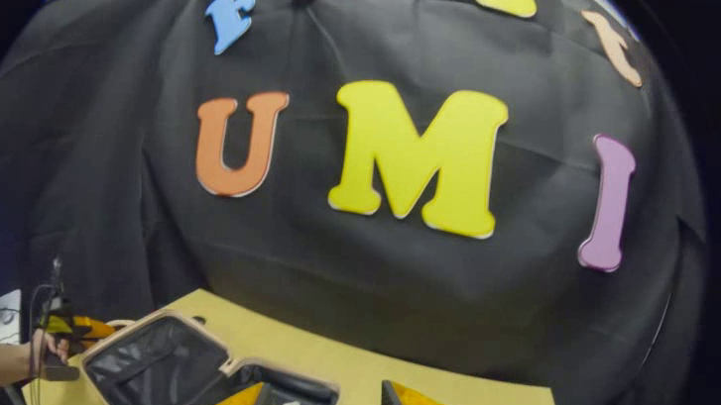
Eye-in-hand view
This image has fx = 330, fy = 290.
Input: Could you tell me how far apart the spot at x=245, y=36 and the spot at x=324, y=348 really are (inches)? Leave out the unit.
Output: 42.7
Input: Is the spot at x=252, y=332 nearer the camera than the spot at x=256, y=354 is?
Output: no
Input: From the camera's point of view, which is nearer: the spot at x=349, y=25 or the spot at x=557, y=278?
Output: spot at x=557, y=278
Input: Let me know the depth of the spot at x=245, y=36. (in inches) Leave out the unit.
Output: 32.2
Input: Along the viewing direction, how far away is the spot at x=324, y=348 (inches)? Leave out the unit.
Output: 26.7
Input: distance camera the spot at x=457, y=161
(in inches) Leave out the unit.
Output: 24.7
